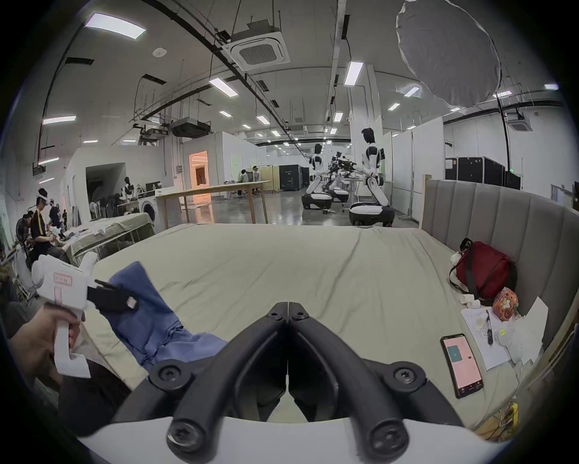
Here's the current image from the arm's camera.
(1) Let me know the depth of the point at (388, 233). A rough figure will do.
Solution: about 0.92 m
(2) Am I right that the point at (280, 234) is closer to the camera than the point at (261, 140), or not? Answer yes or no.
Solution: yes
(3) How far from the camera would you say the point at (167, 225) is? A rough figure will do.
Solution: about 2.39 m
(4) Is the camera closer to the point at (229, 175) than to the point at (426, 186)? Answer yes or no.
Solution: no
(5) the depth at the point at (362, 295)? A rough figure will do.
Solution: about 0.44 m
(6) Let me check the distance from the point at (426, 186) to the point at (261, 140). A rough figure will do.
Solution: about 8.57 m
